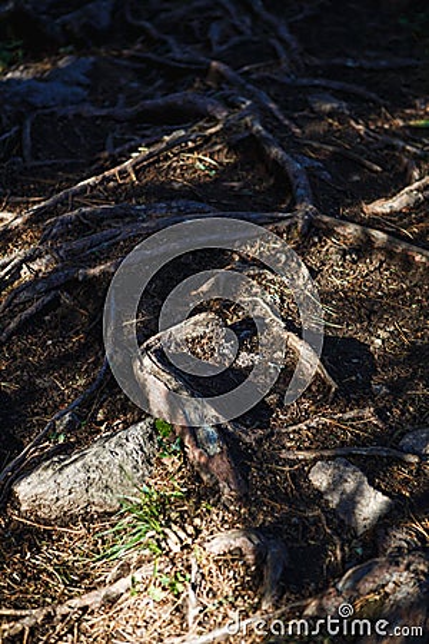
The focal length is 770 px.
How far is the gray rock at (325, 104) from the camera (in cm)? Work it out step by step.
Edges: (309, 103), (346, 104)
True span ≈ 30.2 cm
Apparent span = sqrt((346 - 309)^2 + (104 - 103)^2) = 37 px
Depth = focal length * true span / apparent span = 770 * 30.2 / 37 = 628.5 cm
